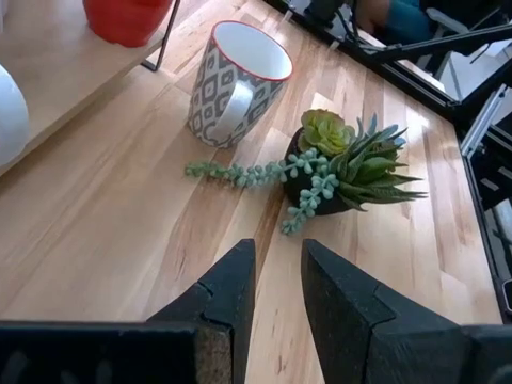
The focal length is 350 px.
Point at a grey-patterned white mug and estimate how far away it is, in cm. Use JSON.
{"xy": [242, 53], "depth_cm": 35.2}
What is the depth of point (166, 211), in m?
0.303
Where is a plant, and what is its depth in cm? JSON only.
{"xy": [328, 134], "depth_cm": 34.5}
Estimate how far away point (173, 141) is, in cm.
35.4
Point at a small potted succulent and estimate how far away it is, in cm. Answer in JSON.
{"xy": [335, 170], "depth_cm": 32.3}
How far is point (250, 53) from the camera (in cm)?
35.3
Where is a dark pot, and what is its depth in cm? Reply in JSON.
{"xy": [330, 207], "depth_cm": 33.9}
